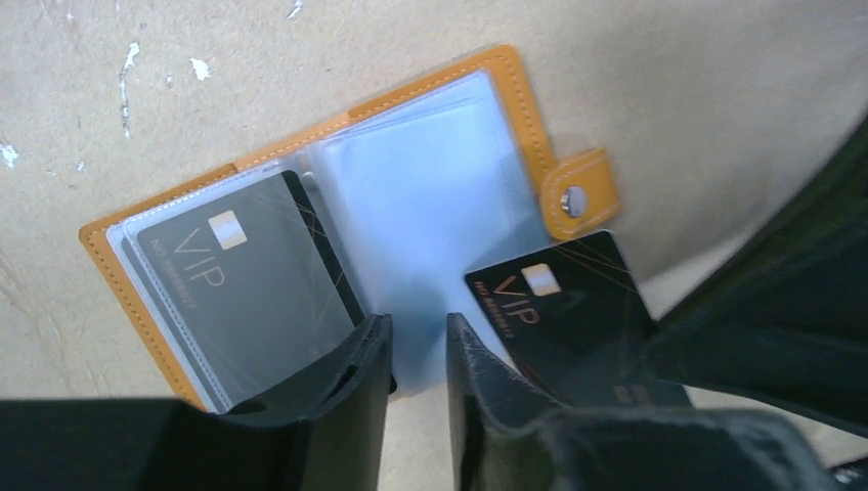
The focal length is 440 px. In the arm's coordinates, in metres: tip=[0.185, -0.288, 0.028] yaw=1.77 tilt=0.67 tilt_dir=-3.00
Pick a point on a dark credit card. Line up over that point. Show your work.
Dark credit card: pixel (559, 299)
Going straight down, the gripper lands at: (417, 315)
Gap right in the image ≈ 0.047 m
Gap up in the image ≈ 0.009 m
Image right, in the arm's axes = (cos(yaw), sin(yaw)) = (cos(1.77), sin(1.77)) = (-0.198, 0.980)
Image up, in the arm's axes = (-sin(yaw), cos(yaw)) = (-0.980, -0.198)
Move = gap right · image right + gap up · image up = 0.047 · (-0.198, 0.980) + 0.009 · (-0.980, -0.198) = (-0.018, 0.044) m
New position = tip + move = (0.185, -0.288) + (-0.018, 0.044) = (0.167, -0.244) m
Distance to move = √((-0.018)² + 0.044²) = 0.048 m
Lined up before moving (within 0.02 m)? 0.048 ≥ 0.02, so no
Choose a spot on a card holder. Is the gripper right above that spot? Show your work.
Card holder: pixel (402, 188)
Going straight down, the gripper lands at: (417, 315)
Gap right in the image ≈ -0.004 m
Gap up in the image ≈ 0.045 m
Image right, in the arm's axes = (cos(yaw), sin(yaw)) = (cos(1.77), sin(1.77)) = (-0.198, 0.980)
Image up, in the arm's axes = (-sin(yaw), cos(yaw)) = (-0.980, -0.198)
Move = gap right · image right + gap up · image up = -0.004 · (-0.198, 0.980) + 0.045 · (-0.980, -0.198) = (-0.043, -0.013) m
New position = tip + move = (0.185, -0.288) + (-0.043, -0.013) = (0.142, -0.301) m
Distance to move = √((-0.043)² + (-0.013)²) = 0.045 m
Lined up (within 0.02 m)? 0.045 ≥ 0.02, so no
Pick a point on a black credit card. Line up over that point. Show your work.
Black credit card: pixel (257, 296)
Going straight down, the gripper lands at: (417, 315)
Gap right in the image ≈ -0.052 m
Gap up in the image ≈ 0.010 m
Image right, in the arm's axes = (cos(yaw), sin(yaw)) = (cos(1.77), sin(1.77)) = (-0.198, 0.980)
Image up, in the arm's axes = (-sin(yaw), cos(yaw)) = (-0.980, -0.198)
Move = gap right · image right + gap up · image up = -0.052 · (-0.198, 0.980) + 0.010 · (-0.980, -0.198) = (0.000, -0.053) m
New position = tip + move = (0.185, -0.288) + (0.000, -0.053) = (0.185, -0.341) m
Distance to move = √(0.000² + (-0.053)²) = 0.053 m
Lined up before moving (within 0.02 m)? 0.053 ≥ 0.02, so no
